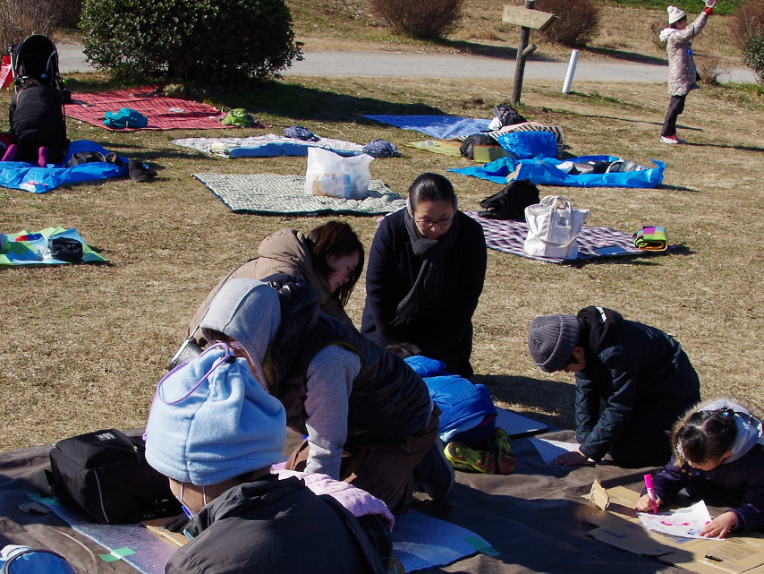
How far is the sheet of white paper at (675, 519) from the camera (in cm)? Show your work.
Edge pixels: (646, 528), (710, 516)
Real span: about 27.2 cm
Span in pixels = sqrt((710 - 646)^2 + (528 - 516)^2) = 65 px
Focal length: about 1060 px
Depth = focal length * real span / span in pixels = 1060 * 27.2 / 65 = 443.6 cm
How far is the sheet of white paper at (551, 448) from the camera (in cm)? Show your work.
Edge pixels: (529, 440), (577, 449)
Real span: about 23.6 cm
Span in pixels = sqrt((577 - 529)^2 + (449 - 440)^2) = 49 px
Depth = focal length * real span / span in pixels = 1060 * 23.6 / 49 = 510.5 cm
